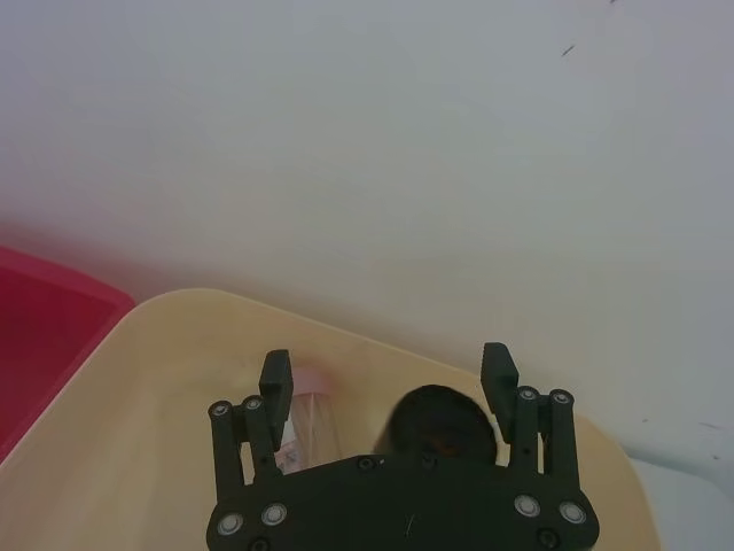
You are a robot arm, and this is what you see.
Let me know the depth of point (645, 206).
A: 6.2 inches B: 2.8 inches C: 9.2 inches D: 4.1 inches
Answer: C
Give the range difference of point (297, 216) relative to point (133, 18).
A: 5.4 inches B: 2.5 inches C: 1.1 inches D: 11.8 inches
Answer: B
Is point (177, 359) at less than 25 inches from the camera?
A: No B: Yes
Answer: B
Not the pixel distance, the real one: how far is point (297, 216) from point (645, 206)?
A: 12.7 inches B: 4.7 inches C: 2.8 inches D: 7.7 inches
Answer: D
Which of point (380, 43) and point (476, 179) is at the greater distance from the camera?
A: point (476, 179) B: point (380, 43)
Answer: A
